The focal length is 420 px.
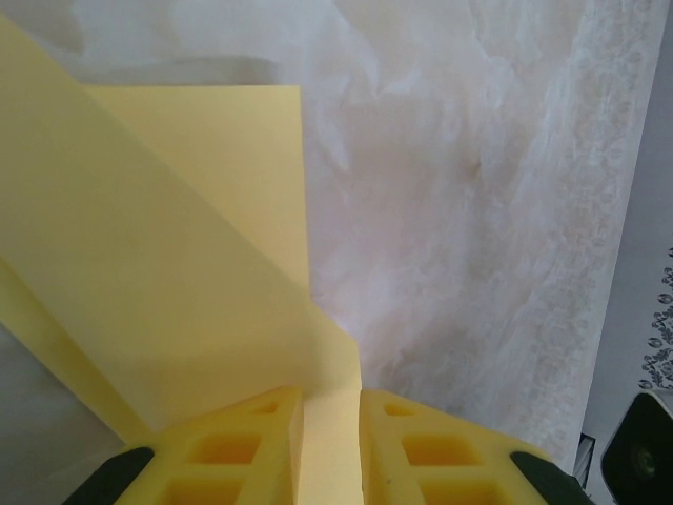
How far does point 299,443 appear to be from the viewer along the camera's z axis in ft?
0.286

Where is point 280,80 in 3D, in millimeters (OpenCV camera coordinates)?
(-12, -41, 97)

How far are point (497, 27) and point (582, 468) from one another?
63.4 centimetres

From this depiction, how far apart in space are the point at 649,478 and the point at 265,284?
0.371 feet

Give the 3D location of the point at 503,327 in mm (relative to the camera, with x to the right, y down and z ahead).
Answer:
(99, 41, 236)

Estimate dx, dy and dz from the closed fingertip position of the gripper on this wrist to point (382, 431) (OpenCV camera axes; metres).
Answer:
(0.008, -0.005, -0.024)

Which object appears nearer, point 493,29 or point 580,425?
point 493,29

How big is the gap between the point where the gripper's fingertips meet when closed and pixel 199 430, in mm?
34

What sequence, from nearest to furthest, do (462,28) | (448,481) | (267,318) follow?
1. (448,481)
2. (267,318)
3. (462,28)

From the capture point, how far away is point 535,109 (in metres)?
0.212

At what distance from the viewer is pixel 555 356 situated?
33.8 centimetres

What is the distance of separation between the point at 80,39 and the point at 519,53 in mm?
184

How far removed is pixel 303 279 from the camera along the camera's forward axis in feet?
0.372

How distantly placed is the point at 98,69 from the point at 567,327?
0.382m

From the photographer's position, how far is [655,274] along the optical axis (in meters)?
0.518

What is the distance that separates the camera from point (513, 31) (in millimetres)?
178

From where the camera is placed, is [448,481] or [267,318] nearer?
[448,481]

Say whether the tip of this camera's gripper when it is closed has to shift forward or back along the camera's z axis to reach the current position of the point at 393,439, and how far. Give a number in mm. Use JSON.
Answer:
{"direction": "back", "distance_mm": 27}

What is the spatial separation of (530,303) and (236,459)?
24.1cm

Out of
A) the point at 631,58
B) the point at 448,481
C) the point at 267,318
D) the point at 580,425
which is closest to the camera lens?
the point at 448,481

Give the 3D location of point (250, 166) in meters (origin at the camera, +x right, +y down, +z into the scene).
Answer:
(-0.018, -0.020, 0.094)

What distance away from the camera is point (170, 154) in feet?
0.262

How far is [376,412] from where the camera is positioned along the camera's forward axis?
7.7cm

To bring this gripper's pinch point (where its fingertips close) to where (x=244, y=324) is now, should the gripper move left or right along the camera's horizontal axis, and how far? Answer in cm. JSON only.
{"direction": "left", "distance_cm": 2.0}

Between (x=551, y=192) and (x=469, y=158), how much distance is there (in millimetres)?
116

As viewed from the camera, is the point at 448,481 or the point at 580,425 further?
the point at 580,425

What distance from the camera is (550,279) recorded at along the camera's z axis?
287 mm
